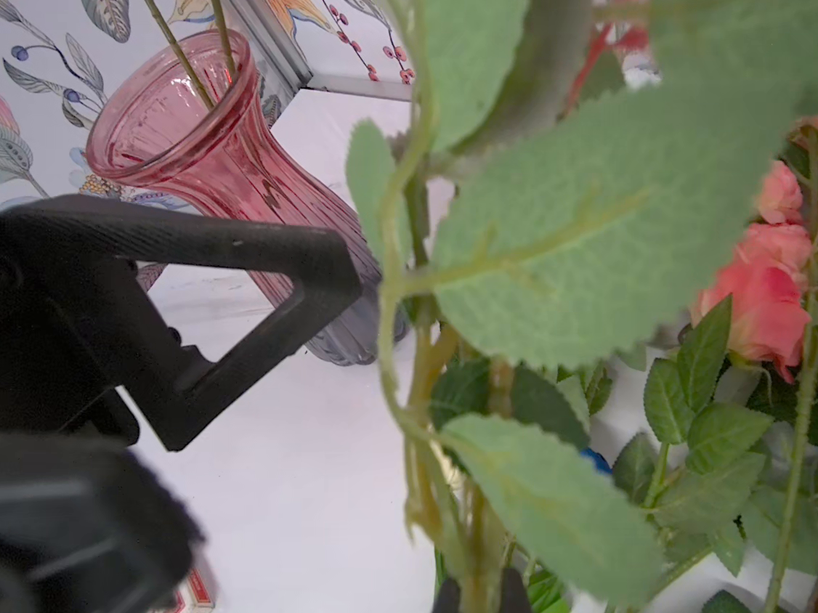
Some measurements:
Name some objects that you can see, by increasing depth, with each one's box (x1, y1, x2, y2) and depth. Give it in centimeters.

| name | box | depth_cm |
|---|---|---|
| pink artificial flower | [692, 224, 811, 381] | 23.5 |
| pink glass vase | [86, 31, 381, 365] | 27.3 |

